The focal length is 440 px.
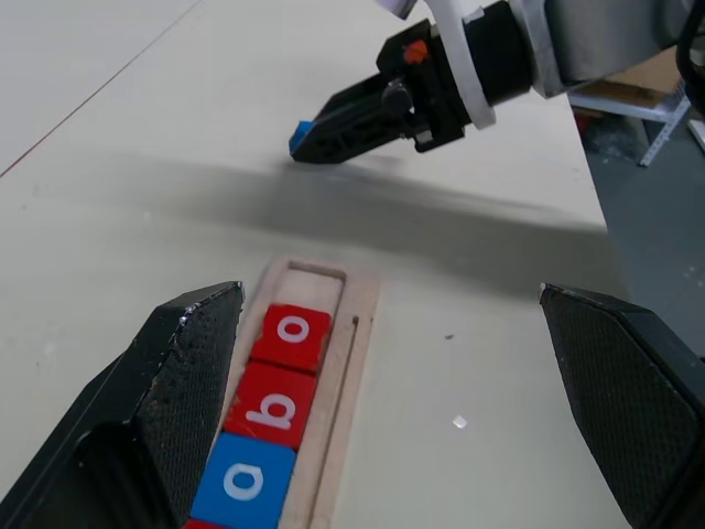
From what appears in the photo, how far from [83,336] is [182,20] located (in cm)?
33.7

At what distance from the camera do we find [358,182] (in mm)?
276

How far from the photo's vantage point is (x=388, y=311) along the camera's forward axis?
0.718 ft

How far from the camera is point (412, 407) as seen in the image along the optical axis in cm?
18.8

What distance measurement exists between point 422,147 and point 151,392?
0.727 ft

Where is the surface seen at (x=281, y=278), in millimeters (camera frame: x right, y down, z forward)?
(-36, 6, 222)

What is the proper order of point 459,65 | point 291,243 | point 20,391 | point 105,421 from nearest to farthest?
point 105,421, point 20,391, point 459,65, point 291,243

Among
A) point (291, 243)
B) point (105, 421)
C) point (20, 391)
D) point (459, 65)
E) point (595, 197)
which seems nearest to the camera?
point (105, 421)

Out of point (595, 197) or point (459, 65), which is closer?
point (459, 65)

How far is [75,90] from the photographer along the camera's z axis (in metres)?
0.310

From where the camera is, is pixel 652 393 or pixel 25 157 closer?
pixel 652 393

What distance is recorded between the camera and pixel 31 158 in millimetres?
260

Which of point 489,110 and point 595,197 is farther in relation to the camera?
point 595,197

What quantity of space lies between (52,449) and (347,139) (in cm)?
23.3

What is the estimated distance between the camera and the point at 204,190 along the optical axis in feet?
0.845

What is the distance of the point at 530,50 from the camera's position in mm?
203

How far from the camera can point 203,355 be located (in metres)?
0.078

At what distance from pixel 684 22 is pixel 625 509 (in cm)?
21.4

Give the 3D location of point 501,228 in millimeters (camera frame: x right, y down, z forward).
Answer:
(91, -23, 265)

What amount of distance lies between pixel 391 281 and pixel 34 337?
0.546ft

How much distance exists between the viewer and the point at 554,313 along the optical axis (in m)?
0.095

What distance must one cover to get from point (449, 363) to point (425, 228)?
87 mm

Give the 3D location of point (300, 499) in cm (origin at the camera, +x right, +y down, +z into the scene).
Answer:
(-1.9, 8.5, 15.8)
